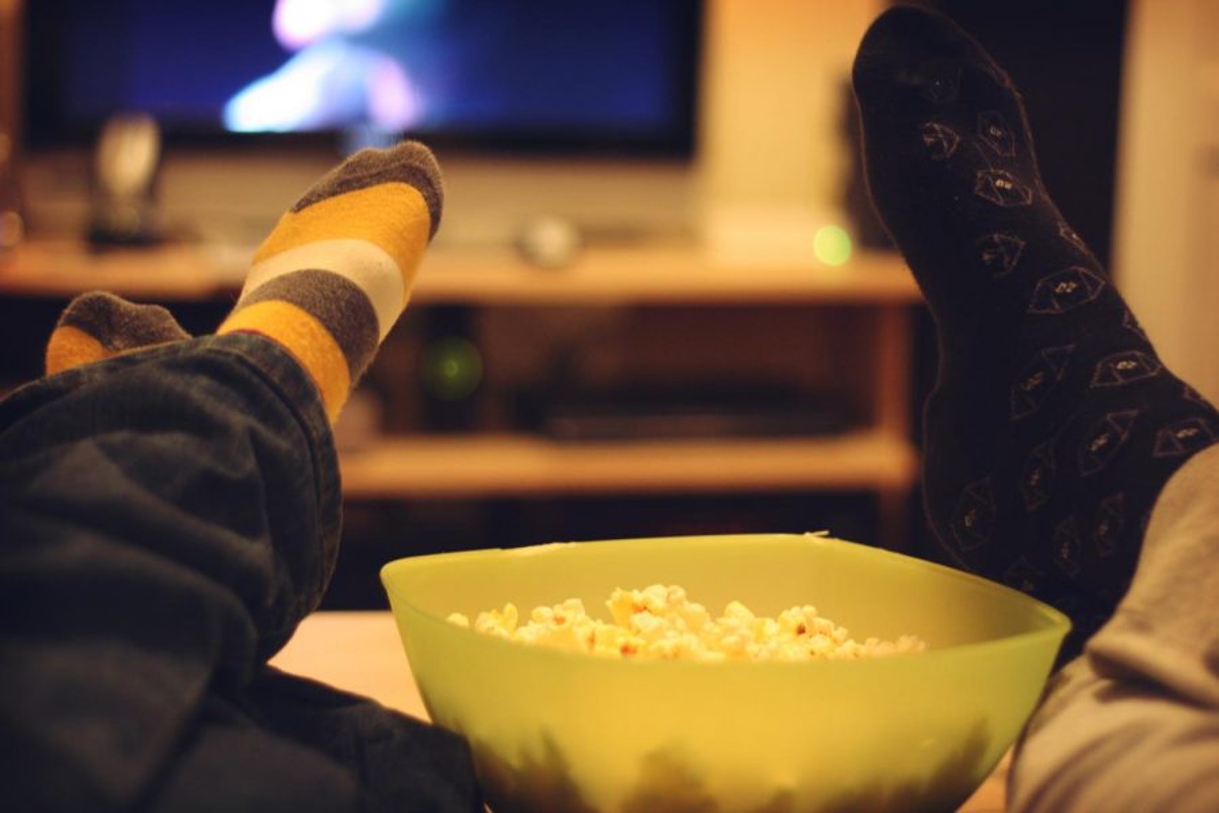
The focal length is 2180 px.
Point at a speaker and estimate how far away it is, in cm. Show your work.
Position in the image: (126, 182)
Opposite edges: (121, 244), (132, 114)
Apparent size = √((132 − 121)² + (244 − 114)²) = 130 px
Physical size ≈ 16.2 cm
Distance = focal length × physical size ÷ apparent size = 2180 × 16.2 ÷ 130 = 271.7 cm
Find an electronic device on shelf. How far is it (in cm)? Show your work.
Position in the image: (690, 412)
Opposite edges: (527, 420), (852, 412)
Apparent size = √((852 − 527)² + (420 − 412)²) = 325 px
Physical size ≈ 39.8 cm
Distance = focal length × physical size ÷ apparent size = 2180 × 39.8 ÷ 325 = 267.0 cm
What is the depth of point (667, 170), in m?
2.877
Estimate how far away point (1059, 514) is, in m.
1.370
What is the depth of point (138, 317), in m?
1.412
